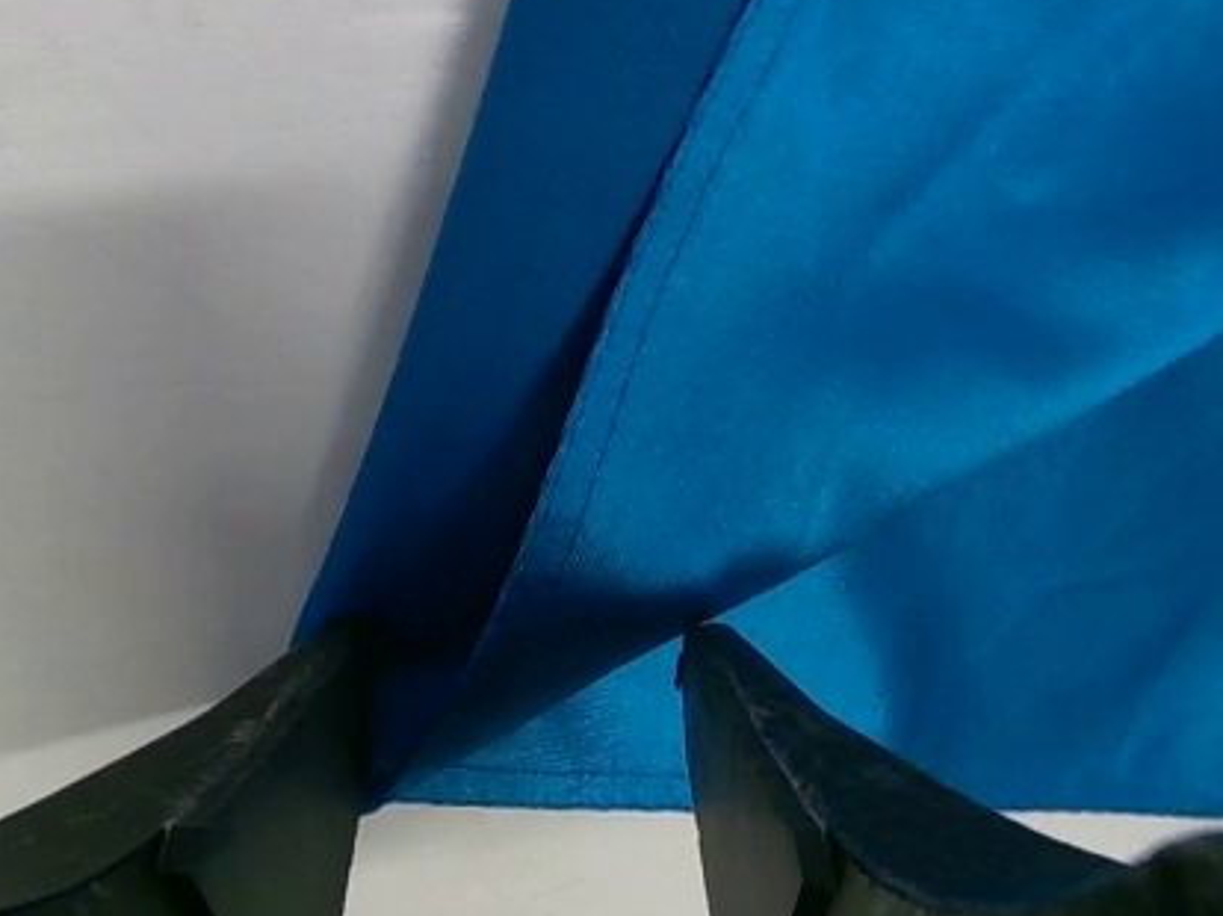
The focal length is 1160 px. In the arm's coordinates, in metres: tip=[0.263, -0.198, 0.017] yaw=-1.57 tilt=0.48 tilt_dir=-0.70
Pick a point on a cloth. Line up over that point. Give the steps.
Cloth: pixel (1011, 338)
Going straight down, the gripper lands at: (516, 625)
Gap right in the picture ~ 0.067 m
Gap up in the picture ~ 0.033 m
Picture right, in the arm's axes = (cos(yaw), sin(yaw)) = (cos(-1.57), sin(-1.57)) = (0.001, -1.000)
Picture up, in the arm's axes = (-sin(yaw), cos(yaw)) = (1.000, 0.001)
Move = gap right * picture right + gap up * picture up = 0.067 * (0.001, -1.000) + 0.033 * (1.000, 0.001) = (0.033, -0.067) m
Goal = tip + move = (0.263, -0.198) + (0.033, -0.067) = (0.296, -0.265) m
Distance to move = sqrt(0.033**2 + (-0.067)**2) = 0.075 m
Already lined up (within 0.02 m)? 0.075 >= 0.02, so no
